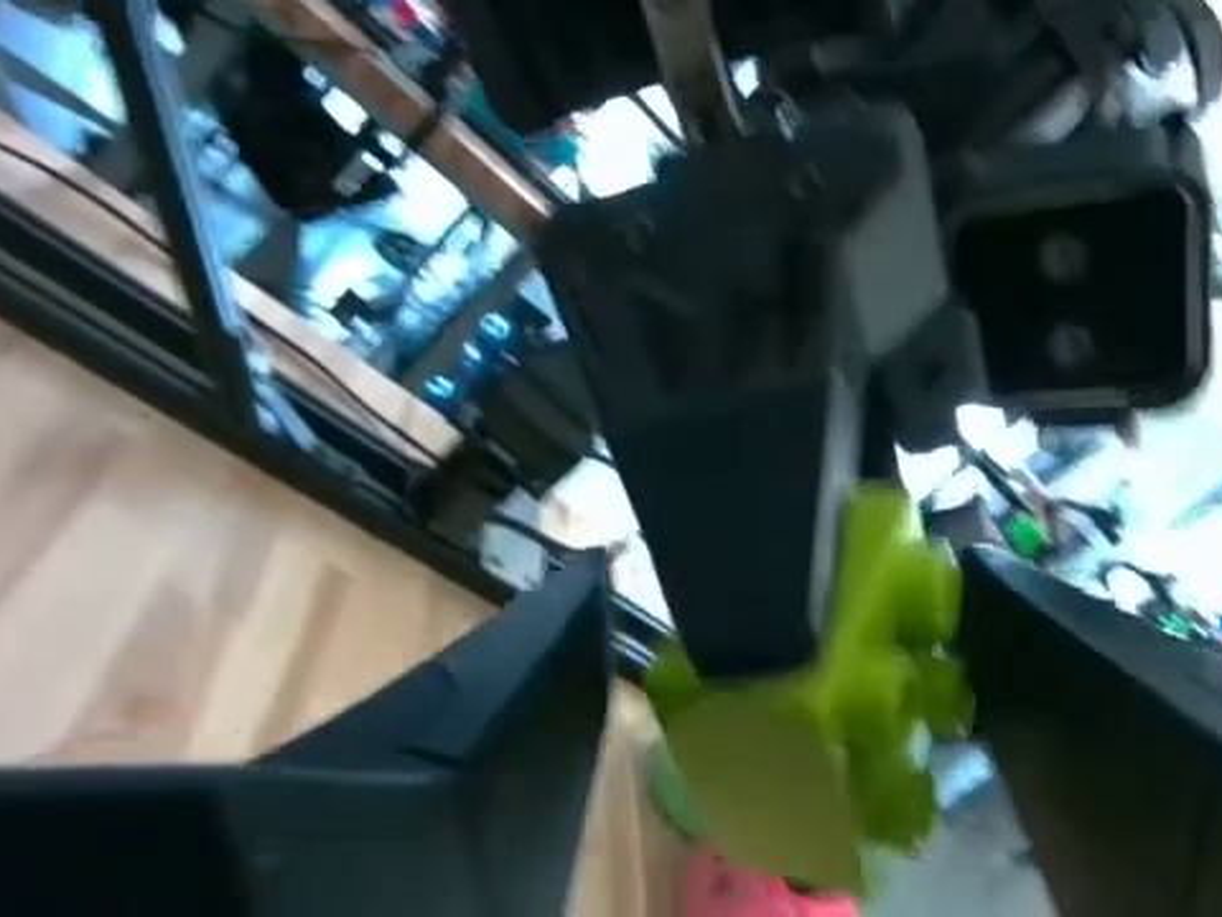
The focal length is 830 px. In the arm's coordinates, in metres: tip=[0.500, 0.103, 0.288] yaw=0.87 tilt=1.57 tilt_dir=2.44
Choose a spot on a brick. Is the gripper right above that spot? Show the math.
Brick: at (818, 676)
Going straight down, the gripper lands: below the picture
Offset right in the picture ≈ -0.006 m
Offset up in the picture ≈ -0.029 m (measured parallel to the ground, though from here the point appears above the landing spot)
Picture right, in the arm's axes = (cos(yaw), sin(yaw)) = (cos(0.87), sin(0.87)) = (0.645, 0.764)
Picture up, in the arm's axes = (-sin(yaw), cos(yaw)) = (-0.764, 0.645)
Move = offset right · picture right + offset up · picture up = -0.006 · (0.645, 0.764) + (-0.029) · (-0.764, 0.645) = (0.018, -0.023) m
Target = tip + move = (0.500, 0.103) + (0.018, -0.023) = (0.518, 0.080) m
Length of the move = √(0.018² + (-0.023)²) = 0.029 m
Lined up (within 0.02 m)? 0.029 ≥ 0.02, so no
